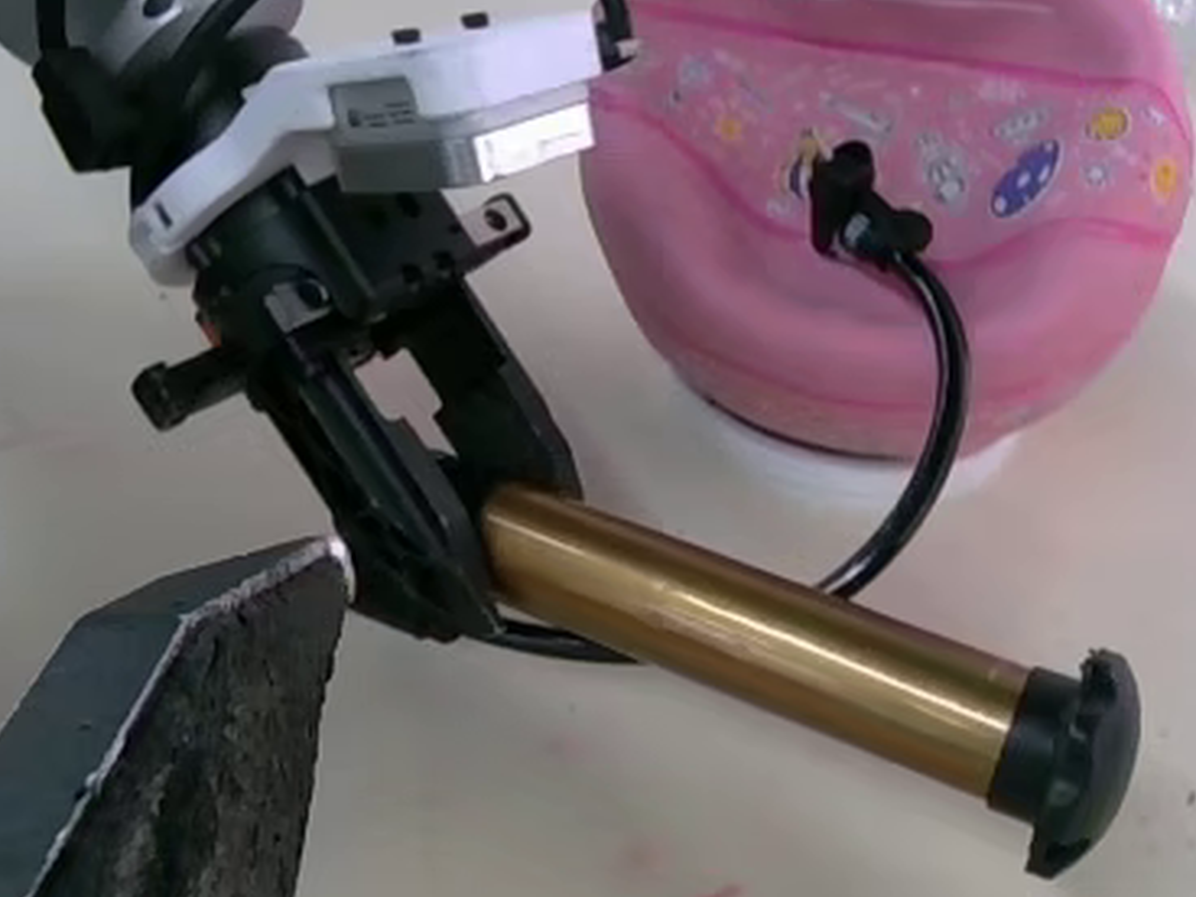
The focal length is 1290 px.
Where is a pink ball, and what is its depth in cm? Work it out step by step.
Position in the image: (934, 24)
Opposite edges: (583, 167), (1191, 167)
Size in pixels = 1191 − 583 = 608 px
True size ≈ 15.5 cm
Depth = focal length × true size ÷ size in pixels = 1290 × 15.5 ÷ 608 = 32.9 cm
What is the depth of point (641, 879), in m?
0.260
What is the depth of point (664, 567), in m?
0.271
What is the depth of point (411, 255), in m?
0.266
